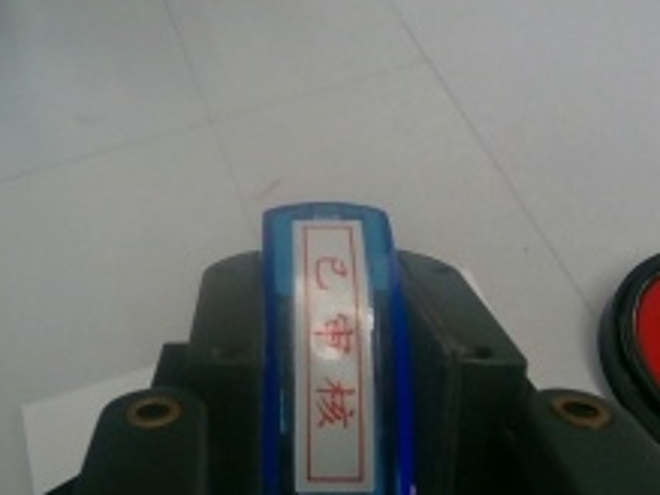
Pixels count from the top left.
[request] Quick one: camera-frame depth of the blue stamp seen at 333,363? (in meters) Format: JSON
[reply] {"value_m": 0.08}
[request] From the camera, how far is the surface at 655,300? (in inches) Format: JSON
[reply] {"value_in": 8}
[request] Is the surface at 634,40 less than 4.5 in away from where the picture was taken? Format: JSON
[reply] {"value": false}
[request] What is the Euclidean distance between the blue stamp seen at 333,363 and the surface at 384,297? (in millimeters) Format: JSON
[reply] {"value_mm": 11}
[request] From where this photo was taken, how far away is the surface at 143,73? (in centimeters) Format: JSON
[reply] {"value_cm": 27}
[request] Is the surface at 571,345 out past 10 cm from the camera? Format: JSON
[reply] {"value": true}
